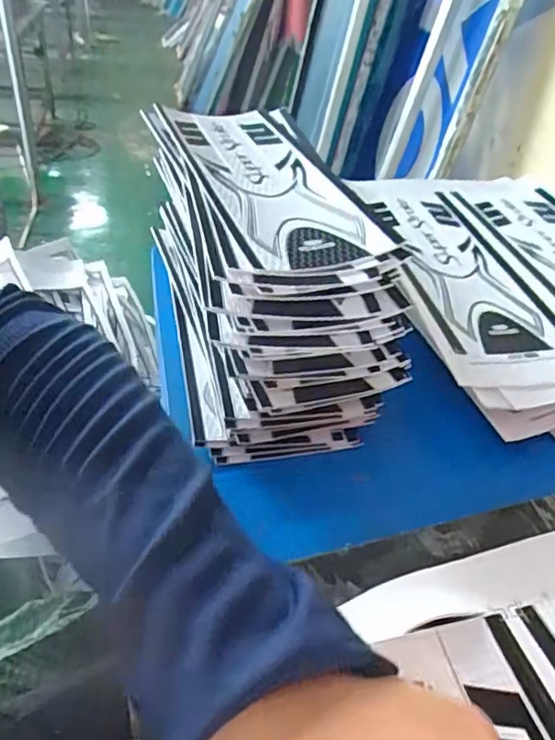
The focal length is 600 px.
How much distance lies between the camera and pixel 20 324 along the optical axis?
0.955 feet

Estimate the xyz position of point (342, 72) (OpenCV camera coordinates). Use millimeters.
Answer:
(230, -1054, 2122)

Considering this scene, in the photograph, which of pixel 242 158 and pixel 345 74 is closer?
pixel 242 158

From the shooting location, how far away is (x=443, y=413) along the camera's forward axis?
380 millimetres

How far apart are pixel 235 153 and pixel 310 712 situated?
15.72 inches

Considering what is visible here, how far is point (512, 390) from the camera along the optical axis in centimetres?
38.8

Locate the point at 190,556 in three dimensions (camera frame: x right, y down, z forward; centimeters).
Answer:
(-3.0, 6.4, 20.8)

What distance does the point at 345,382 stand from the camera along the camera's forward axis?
36.1 cm

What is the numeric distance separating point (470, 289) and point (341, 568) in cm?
27.8

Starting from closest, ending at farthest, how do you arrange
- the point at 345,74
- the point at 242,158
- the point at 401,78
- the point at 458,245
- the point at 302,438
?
the point at 302,438 → the point at 242,158 → the point at 458,245 → the point at 401,78 → the point at 345,74

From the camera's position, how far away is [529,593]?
0.924ft

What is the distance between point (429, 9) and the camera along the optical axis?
73.96 inches

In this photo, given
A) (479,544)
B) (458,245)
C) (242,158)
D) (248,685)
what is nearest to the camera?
(248,685)

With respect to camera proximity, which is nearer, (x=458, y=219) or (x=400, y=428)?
(x=400, y=428)

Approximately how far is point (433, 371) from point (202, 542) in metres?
0.213

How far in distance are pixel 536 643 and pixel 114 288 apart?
0.782m

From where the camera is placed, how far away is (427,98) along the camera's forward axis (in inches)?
66.44

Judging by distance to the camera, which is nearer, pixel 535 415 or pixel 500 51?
pixel 535 415

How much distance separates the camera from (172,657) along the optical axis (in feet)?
0.601

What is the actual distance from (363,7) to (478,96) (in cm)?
59.6

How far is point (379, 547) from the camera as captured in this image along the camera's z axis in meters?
0.300

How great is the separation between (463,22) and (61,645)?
177.8 centimetres

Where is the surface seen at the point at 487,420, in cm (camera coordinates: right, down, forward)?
(13.3, 3.2, 38.2)
